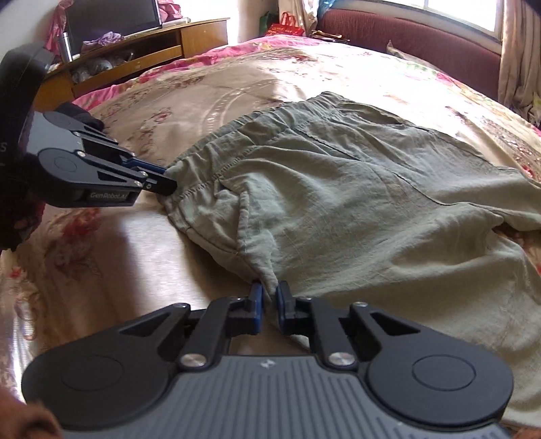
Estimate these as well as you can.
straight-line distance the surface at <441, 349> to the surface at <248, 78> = 20.4 in.
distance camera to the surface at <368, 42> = 58.5 in.
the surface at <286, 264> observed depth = 6.2 in.
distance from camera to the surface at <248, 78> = 17.4 in.
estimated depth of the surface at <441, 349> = 2.0 in.
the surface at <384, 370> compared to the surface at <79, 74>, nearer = The surface at <384, 370>.
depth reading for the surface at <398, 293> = 5.4 in.
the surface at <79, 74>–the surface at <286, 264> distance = 51.5 in.
